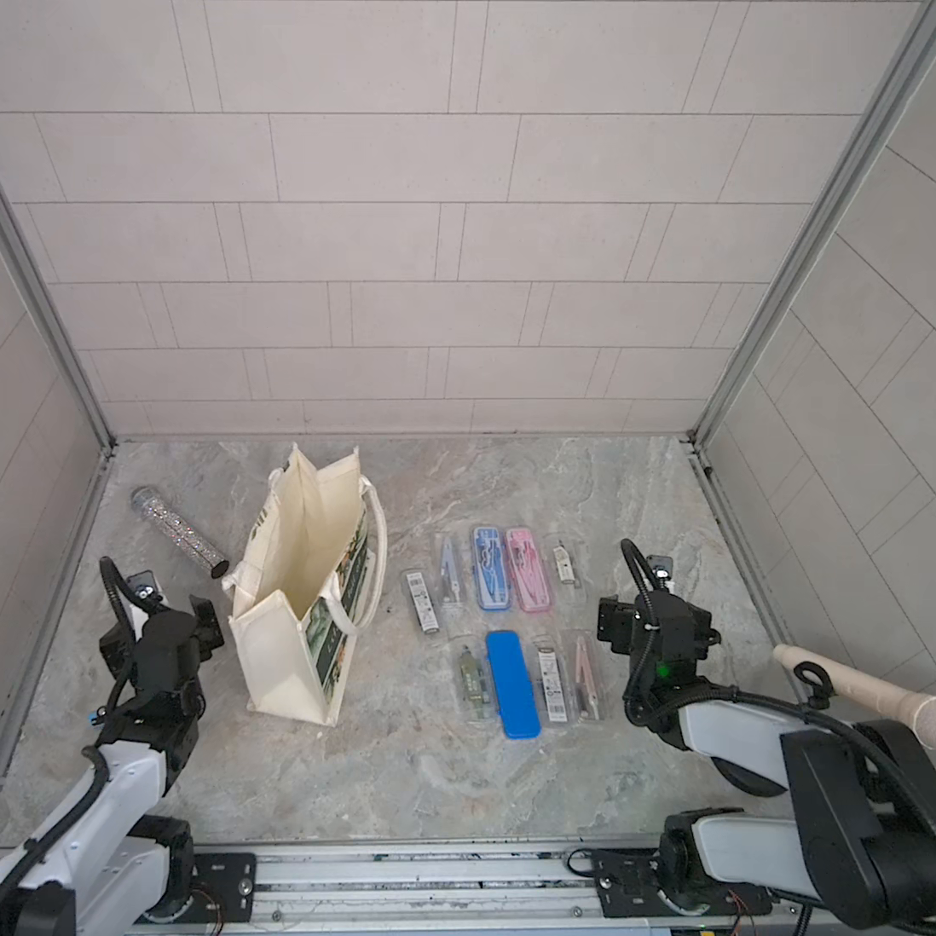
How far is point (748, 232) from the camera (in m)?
0.943
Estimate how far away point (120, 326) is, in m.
1.062
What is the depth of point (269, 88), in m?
0.797
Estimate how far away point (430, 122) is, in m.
0.825
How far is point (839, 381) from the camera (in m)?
0.889
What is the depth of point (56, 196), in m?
0.890
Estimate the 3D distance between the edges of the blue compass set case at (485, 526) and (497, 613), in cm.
15.1
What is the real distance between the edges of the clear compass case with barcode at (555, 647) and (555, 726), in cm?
10.9
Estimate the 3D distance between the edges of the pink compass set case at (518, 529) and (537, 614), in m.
0.146
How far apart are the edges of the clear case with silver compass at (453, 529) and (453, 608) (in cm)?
13.9
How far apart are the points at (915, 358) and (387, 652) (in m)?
0.788
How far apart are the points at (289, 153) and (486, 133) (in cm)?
26.5
